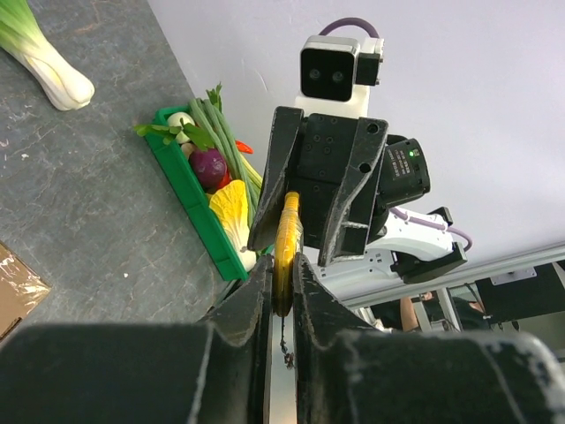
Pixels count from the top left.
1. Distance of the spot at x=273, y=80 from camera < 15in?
No.
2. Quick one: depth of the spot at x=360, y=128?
9.9in.
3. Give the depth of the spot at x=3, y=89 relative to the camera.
I'd say 17.1in.
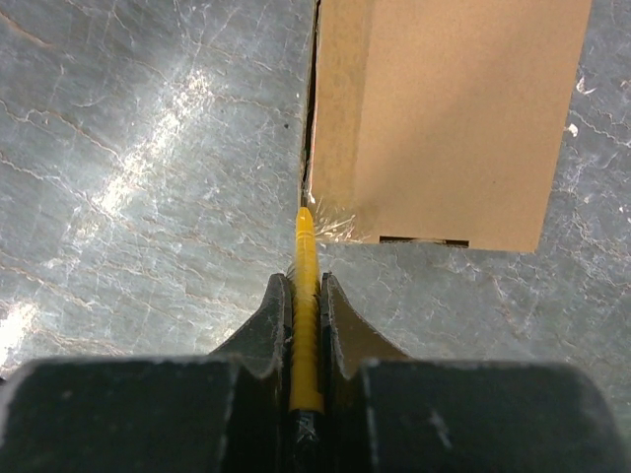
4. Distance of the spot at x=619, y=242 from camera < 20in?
Yes.
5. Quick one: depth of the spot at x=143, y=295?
9.2in.
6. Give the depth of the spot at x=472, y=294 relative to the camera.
I'd say 9.9in.
